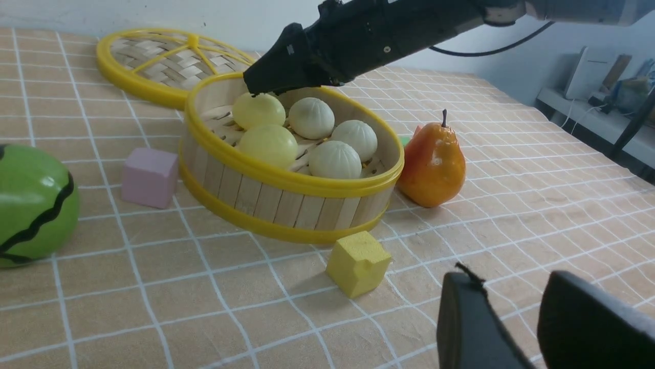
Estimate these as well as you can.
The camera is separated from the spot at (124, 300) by 30.1 cm.
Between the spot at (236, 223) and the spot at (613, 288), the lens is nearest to the spot at (236, 223).
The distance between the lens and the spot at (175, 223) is 37.7 cm.
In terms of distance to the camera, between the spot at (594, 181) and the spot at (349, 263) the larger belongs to the spot at (594, 181).
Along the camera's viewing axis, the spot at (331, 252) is 37.5 cm out.
